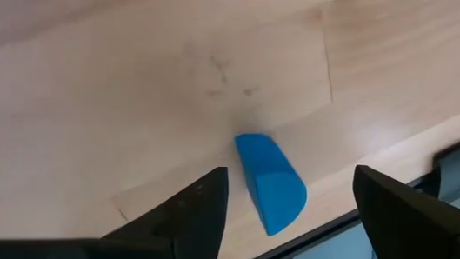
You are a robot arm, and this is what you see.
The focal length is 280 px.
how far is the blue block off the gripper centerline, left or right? 0.6 centimeters left
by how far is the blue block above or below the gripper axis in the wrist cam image 0.9 centimeters down
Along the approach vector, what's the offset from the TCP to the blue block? 0.6 centimeters
